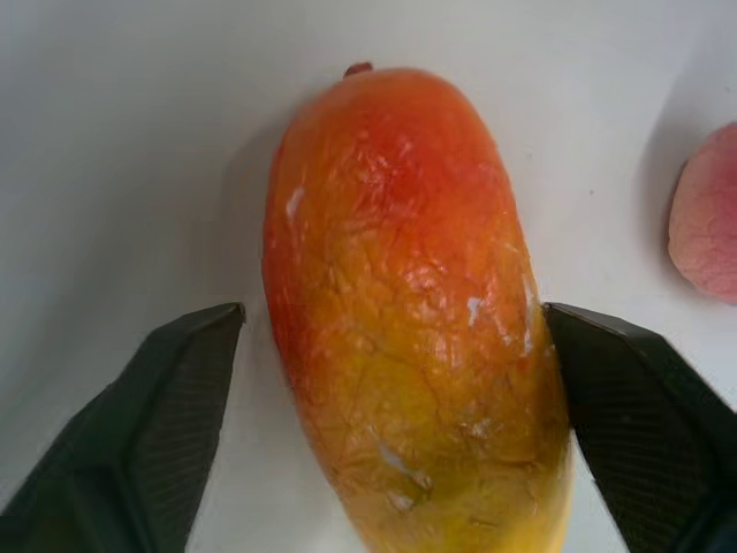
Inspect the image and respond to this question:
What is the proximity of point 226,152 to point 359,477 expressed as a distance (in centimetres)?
7.8

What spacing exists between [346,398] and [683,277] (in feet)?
0.436

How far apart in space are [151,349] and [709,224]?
14.1cm

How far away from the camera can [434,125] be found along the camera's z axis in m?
0.075

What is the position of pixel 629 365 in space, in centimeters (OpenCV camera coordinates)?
(4.1, 1.4, 7.0)

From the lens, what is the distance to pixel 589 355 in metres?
0.080

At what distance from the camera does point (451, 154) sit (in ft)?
0.244

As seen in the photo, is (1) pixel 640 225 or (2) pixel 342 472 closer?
(2) pixel 342 472

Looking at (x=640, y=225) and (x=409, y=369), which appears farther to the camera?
(x=640, y=225)

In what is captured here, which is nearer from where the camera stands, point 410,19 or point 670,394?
point 670,394

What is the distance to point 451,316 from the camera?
0.230 ft

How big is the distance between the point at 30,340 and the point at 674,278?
0.180 meters

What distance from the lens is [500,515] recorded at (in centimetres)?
7.2

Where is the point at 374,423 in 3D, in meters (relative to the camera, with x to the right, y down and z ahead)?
(0.002, 0.023, 0.071)

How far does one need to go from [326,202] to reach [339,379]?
2.8 centimetres

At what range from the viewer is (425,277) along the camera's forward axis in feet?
0.228

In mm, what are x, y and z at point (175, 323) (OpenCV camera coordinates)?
(-31, 8, 76)

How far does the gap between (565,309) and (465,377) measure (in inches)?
1.24

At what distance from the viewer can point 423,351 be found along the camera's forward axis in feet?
0.227

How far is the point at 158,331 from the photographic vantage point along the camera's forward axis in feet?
0.239

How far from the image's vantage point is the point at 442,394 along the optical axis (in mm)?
70
